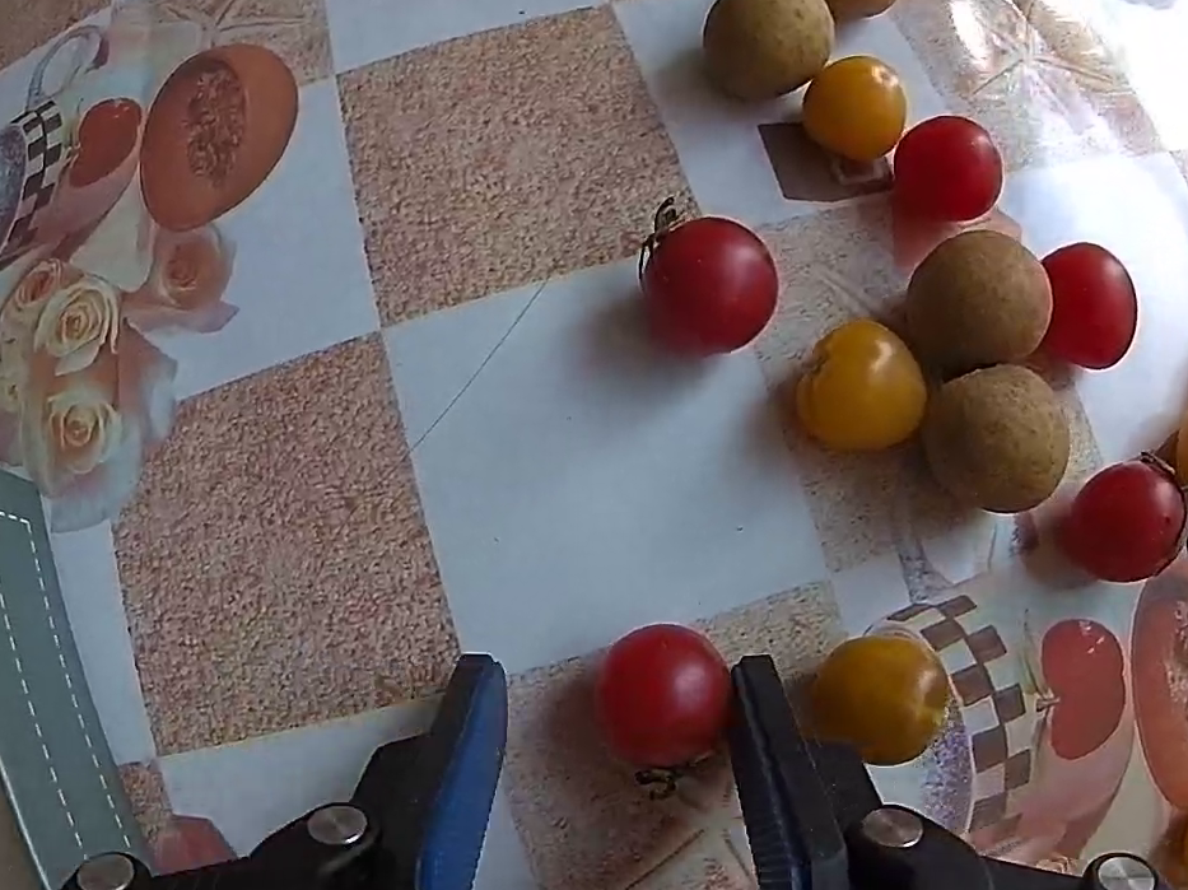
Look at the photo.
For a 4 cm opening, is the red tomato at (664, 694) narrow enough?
Yes.
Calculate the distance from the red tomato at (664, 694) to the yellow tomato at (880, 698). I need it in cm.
~3.3 cm.
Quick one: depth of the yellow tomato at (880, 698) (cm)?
~10.9 cm.
